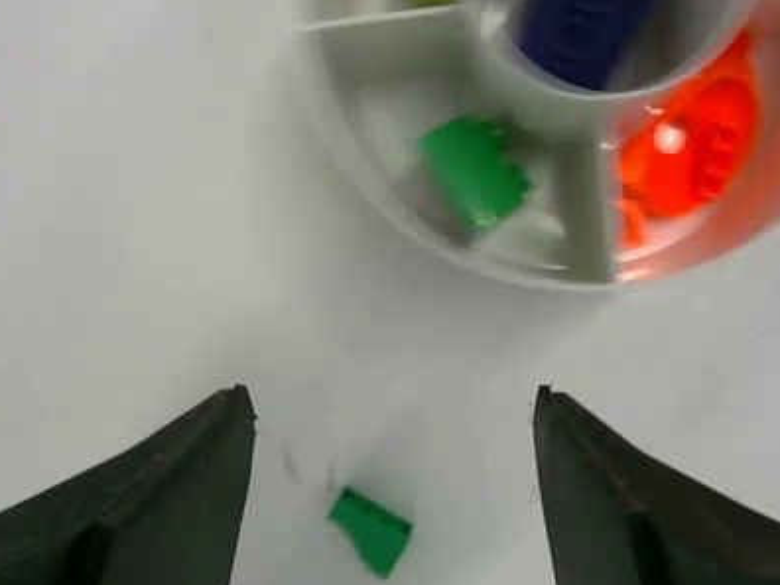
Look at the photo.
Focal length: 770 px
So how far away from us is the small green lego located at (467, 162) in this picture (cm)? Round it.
Approximately 22 cm.

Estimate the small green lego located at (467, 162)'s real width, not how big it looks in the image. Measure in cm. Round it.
roughly 2 cm

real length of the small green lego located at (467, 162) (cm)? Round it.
Around 3 cm, longest side.

